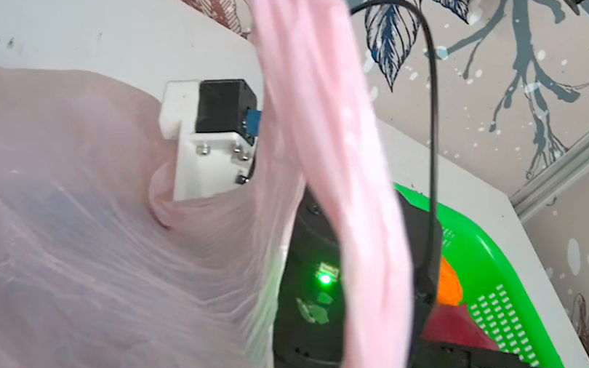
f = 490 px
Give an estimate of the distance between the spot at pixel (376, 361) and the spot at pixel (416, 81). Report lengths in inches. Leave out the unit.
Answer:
30.2
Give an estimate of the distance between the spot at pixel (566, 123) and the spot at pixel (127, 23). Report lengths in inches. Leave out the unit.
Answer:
31.7
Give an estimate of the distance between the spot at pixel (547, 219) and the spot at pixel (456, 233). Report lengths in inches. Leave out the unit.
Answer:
21.9
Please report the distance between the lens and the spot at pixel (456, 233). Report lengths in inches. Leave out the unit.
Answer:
21.7
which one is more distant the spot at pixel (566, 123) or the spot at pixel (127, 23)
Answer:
spot at pixel (566, 123)
